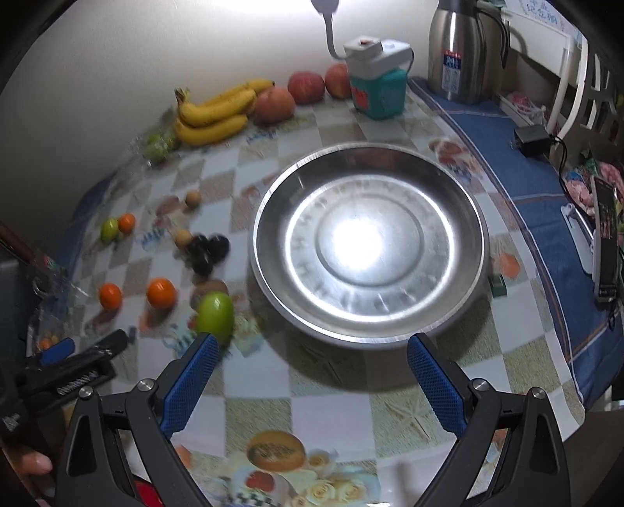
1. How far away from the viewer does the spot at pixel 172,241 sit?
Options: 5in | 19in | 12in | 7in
12in
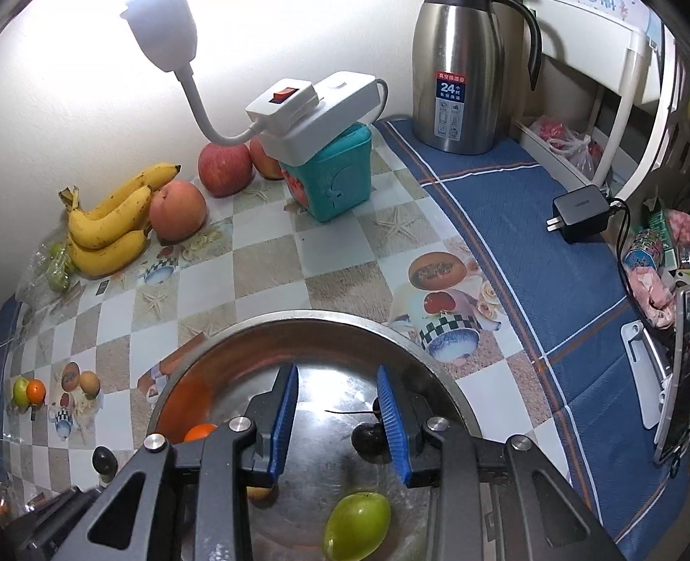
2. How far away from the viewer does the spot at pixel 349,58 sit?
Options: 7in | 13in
13in
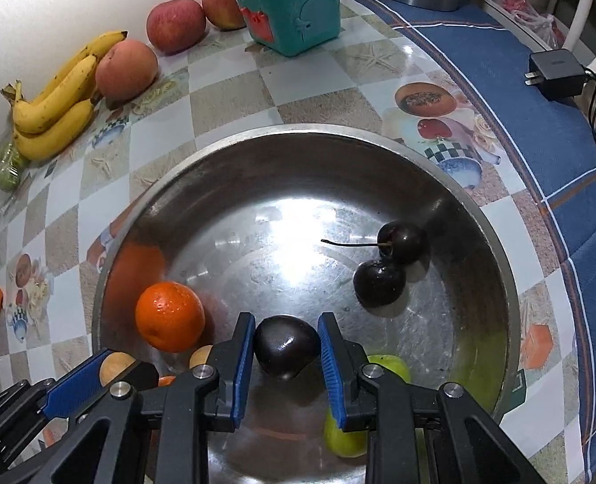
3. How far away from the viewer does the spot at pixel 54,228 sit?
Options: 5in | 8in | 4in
8in
